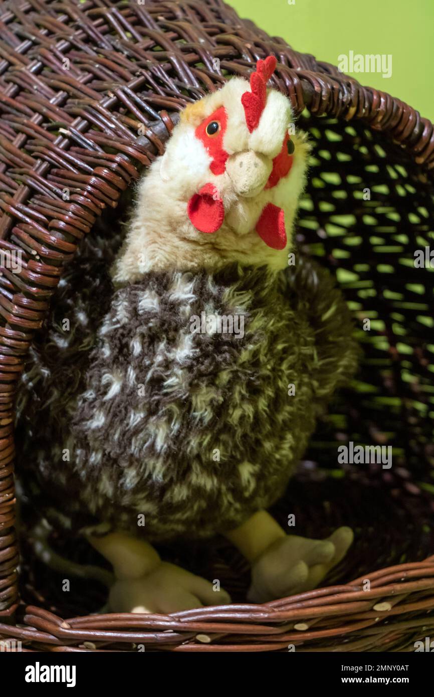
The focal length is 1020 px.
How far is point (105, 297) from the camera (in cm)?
66.1
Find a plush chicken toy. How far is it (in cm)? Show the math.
Pixel: (194, 366)
Edges: (148, 608), (261, 60)
Apparent span = √((261 − 148)² + (608 − 60)²) = 560 px
True span ≈ 35.3 cm
Distance from the camera = focal length × true span / apparent span = 1020 × 35.3 / 560 = 64.3 cm
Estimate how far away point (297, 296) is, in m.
0.736
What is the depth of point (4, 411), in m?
0.609
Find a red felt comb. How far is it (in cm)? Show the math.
Pixel: (258, 92)
Edges: (248, 130), (268, 55)
Apparent span = √((268 − 248)² + (130 − 55)²) = 78 px
True span ≈ 4.4 cm
Distance from the camera = focal length × true span / apparent span = 1020 × 4.4 / 78 = 57.5 cm
